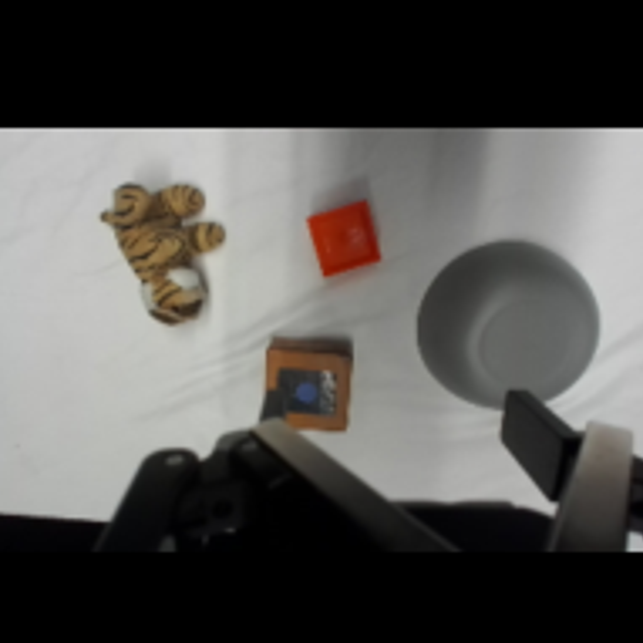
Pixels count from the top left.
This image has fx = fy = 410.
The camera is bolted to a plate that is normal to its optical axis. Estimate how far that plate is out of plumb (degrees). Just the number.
77
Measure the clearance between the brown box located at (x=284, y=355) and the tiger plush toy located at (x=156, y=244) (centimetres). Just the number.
7.9
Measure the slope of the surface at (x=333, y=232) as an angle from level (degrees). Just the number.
3
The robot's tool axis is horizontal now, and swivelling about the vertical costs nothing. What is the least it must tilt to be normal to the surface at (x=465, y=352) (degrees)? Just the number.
64
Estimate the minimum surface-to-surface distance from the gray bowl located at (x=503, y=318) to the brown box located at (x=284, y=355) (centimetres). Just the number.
6.9
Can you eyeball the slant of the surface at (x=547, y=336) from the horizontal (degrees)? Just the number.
3
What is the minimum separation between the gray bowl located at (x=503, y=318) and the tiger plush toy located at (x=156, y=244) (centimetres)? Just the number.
21.2
